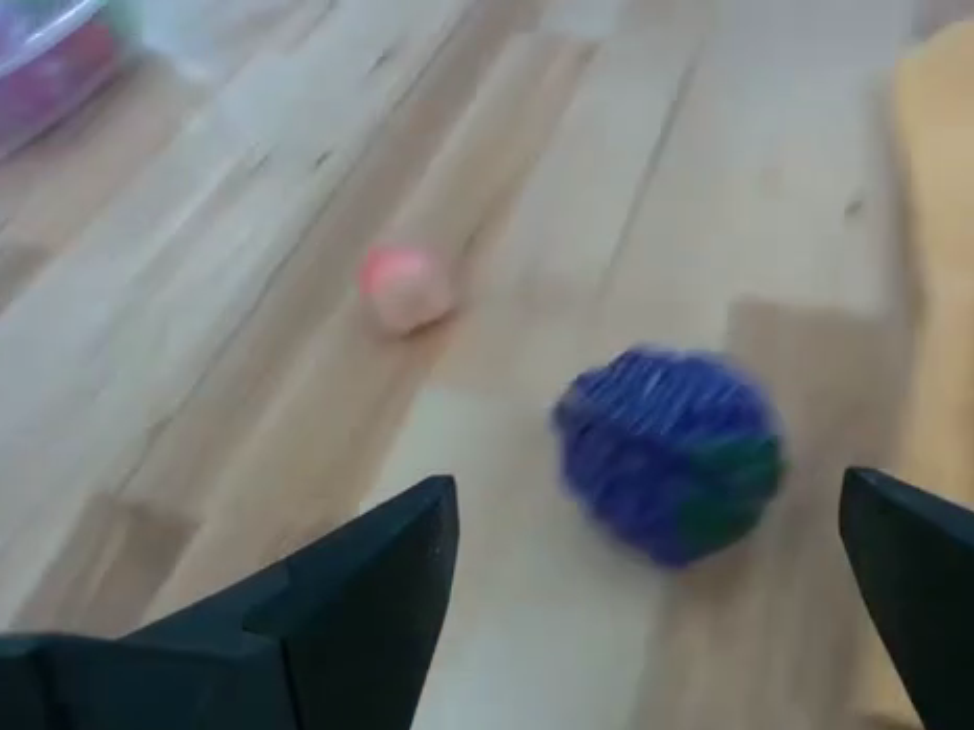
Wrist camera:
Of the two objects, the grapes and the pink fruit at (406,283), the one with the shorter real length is the pink fruit.
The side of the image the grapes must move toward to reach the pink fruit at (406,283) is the left.
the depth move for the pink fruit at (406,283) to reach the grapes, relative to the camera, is closer
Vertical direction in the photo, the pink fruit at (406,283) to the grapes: down.
